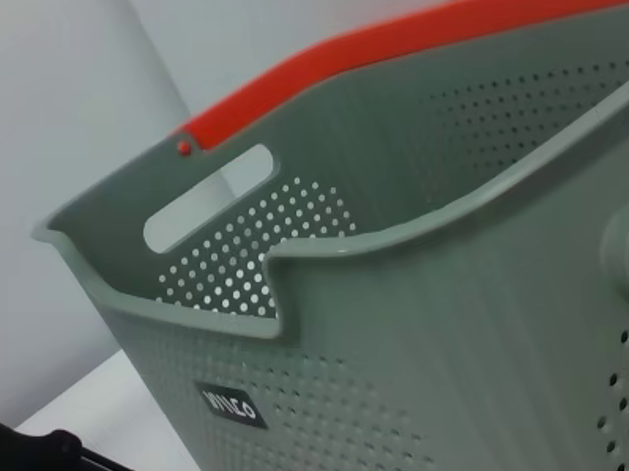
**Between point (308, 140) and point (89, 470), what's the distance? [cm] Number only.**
24.5

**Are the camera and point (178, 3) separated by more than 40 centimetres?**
yes

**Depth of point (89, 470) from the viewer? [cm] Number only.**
52.1

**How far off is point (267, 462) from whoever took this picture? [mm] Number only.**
449

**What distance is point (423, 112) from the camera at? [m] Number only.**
0.583

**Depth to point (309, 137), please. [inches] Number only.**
24.4

